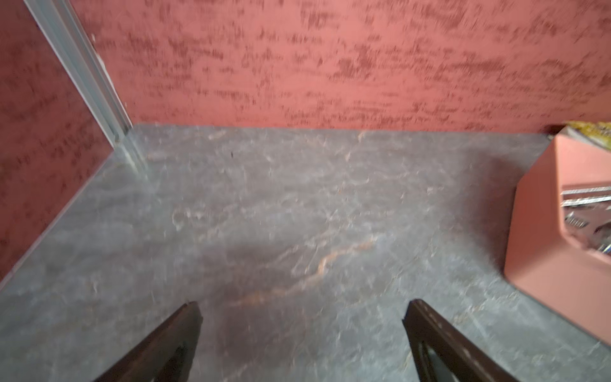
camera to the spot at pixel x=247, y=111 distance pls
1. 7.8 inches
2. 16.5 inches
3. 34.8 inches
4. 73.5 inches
2.
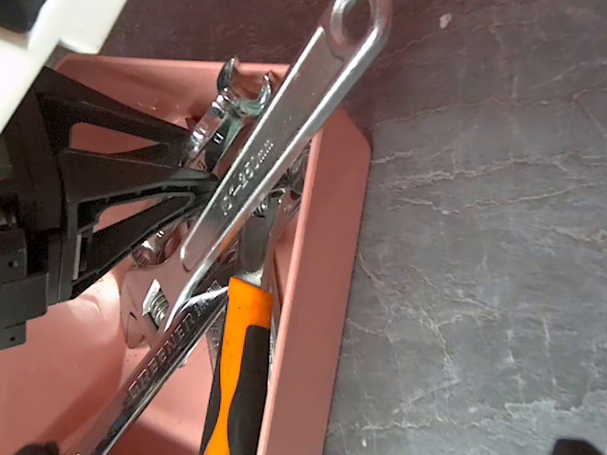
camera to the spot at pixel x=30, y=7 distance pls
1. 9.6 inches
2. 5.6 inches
2.
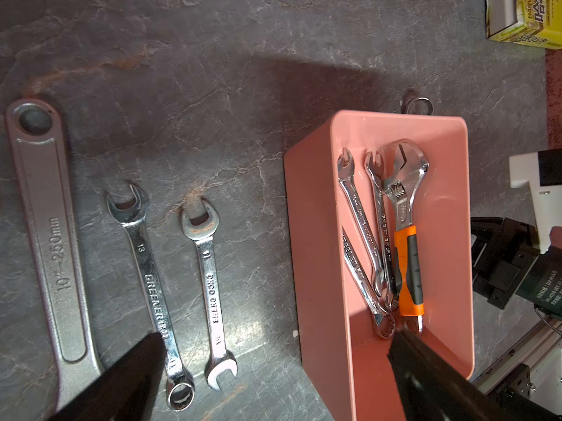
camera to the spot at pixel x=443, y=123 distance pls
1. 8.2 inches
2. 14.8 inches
1.
